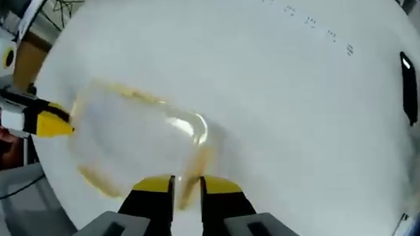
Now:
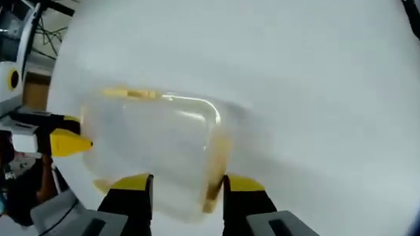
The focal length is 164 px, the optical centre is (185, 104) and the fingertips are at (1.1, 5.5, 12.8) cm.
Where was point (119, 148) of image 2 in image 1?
[105, 139]
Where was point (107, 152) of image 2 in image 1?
[90, 140]
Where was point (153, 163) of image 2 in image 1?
[135, 158]
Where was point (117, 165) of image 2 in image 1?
[99, 154]
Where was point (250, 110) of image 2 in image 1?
[234, 134]
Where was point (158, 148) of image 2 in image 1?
[143, 146]
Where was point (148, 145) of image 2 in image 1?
[134, 141]
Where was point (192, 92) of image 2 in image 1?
[185, 105]
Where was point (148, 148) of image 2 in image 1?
[133, 144]
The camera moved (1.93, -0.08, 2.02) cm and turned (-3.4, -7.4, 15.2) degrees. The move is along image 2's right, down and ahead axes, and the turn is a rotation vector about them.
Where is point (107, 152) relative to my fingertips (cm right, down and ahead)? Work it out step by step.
Same point in image 1: (90, 140)
Lens distortion: too large to triangulate
Depth by eye ≈ 24.4 cm
Right of the camera ≈ -12.9 cm
Down from the camera ≈ 8.0 cm
From the fingertips = (right, down, depth) − fingertips = (-12.9, 8.0, 24.4) − (1.1, 5.5, 12.8) = (-14.0, 2.5, 11.6) cm
Between the fingers? no
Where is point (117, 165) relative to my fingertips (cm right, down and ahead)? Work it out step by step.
Same point in image 1: (99, 154)
Lens distortion: too large to triangulate
Depth by eye ≈ 22.8 cm
Right of the camera ≈ -10.4 cm
Down from the camera ≈ 9.5 cm
From the fingertips = (right, down, depth) − fingertips = (-10.4, 9.5, 22.8) − (1.1, 5.5, 12.8) = (-11.5, 4.0, 10.0) cm
Between the fingers? no
